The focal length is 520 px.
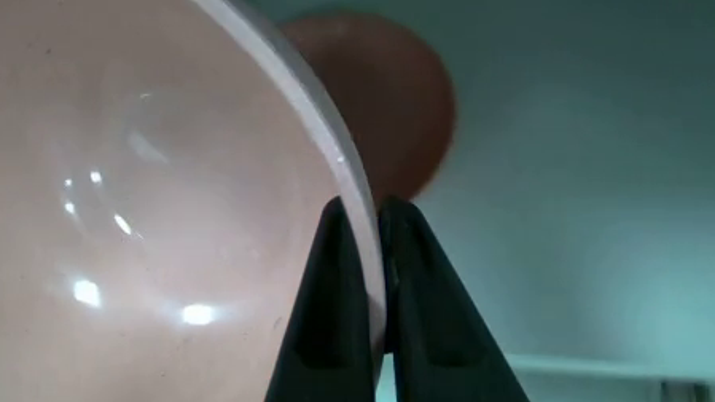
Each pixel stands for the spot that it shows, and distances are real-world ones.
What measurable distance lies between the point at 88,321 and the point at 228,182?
6.5 centimetres

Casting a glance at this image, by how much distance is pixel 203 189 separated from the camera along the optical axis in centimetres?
15.0

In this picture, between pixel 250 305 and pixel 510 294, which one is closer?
pixel 250 305

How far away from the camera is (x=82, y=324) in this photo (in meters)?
0.156

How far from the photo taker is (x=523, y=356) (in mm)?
208

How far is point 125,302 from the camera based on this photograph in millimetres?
160

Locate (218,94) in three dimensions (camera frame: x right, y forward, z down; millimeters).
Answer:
(-36, 134, -27)

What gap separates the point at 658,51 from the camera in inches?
10.15

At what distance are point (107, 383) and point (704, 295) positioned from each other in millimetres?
217

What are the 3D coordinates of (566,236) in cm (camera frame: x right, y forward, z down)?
(8.9, 22.4, 1.6)

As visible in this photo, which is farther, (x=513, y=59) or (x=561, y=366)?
(x=513, y=59)

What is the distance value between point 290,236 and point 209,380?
0.050 metres

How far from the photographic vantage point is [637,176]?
23.0cm

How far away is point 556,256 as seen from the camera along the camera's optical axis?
0.221m

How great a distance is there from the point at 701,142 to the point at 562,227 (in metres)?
0.072

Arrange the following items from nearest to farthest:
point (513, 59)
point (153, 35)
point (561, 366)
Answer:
point (153, 35), point (561, 366), point (513, 59)

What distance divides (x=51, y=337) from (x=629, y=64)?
27.1 centimetres

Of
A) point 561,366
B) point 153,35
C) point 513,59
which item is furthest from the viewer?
point 513,59

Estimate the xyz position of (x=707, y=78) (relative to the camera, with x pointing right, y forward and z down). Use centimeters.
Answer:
(16.0, 24.5, -5.6)

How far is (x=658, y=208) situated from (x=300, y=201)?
0.542ft

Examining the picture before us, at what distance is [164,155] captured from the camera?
5.88 inches

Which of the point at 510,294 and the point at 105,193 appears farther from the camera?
the point at 510,294

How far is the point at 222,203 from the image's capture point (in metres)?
0.150
